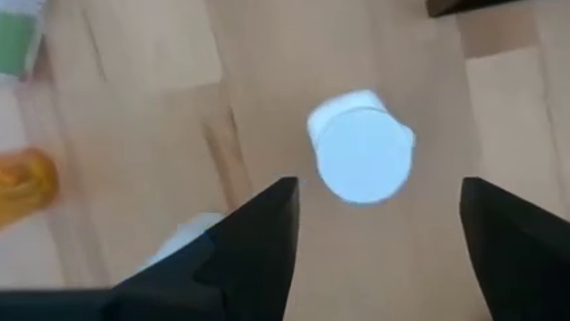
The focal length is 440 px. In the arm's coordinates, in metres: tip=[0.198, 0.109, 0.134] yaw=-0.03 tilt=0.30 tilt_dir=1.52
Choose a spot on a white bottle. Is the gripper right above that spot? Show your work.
White bottle: at (362, 153)
Where the gripper would land: (373, 158)
Offset right in the image ≈ -0.004 m
Offset up in the image ≈ 0.003 m
Image right, in the arm's axes = (cos(yaw), sin(yaw)) = (cos(-0.03), sin(-0.03)) = (1.000, -0.030)
Image up, in the arm's axes = (-sin(yaw), cos(yaw)) = (0.030, 1.000)
Move = offset right × image right + offset up × image up = -0.004 × (1.000, -0.030) + 0.003 × (0.030, 1.000) = (-0.004, 0.003) m
Target = tip + move = (0.198, 0.109) + (-0.004, 0.003) = (0.194, 0.112) m
Length of the move = √((-0.004)² + 0.003²) = 0.005 m
Lined up (within 0.02 m)? 0.005 < 0.02, so yes
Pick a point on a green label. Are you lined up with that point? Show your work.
Green label: at (2, 15)
Where the gripper would land: (373, 158)
Offset right in the image ≈ -0.183 m
Offset up in the image ≈ 0.065 m
Image right, in the arm's axes = (cos(yaw), sin(yaw)) = (cos(-0.03), sin(-0.03)) = (1.000, -0.030)
Image up, in the arm's axes = (-sin(yaw), cos(yaw)) = (0.030, 1.000)
Move = offset right × image right + offset up × image up = -0.183 × (1.000, -0.030) + 0.065 × (0.030, 1.000) = (-0.181, 0.070) m
Target = tip + move = (0.198, 0.109) + (-0.181, 0.070) = (0.017, 0.179) m
Length of the move = √((-0.181)² + 0.070²) = 0.194 m
Lined up (within 0.02 m)? 0.194 ≥ 0.02, so no
